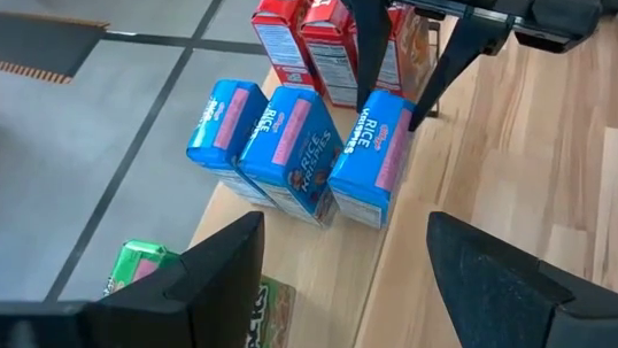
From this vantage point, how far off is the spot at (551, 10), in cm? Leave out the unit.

19.3

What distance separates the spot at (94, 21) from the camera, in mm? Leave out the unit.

2576

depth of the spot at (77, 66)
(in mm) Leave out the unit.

2402

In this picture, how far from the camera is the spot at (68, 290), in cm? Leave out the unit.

169.8

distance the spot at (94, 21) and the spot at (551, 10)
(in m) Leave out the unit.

3.045

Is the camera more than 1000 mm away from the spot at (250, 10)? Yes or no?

Yes.

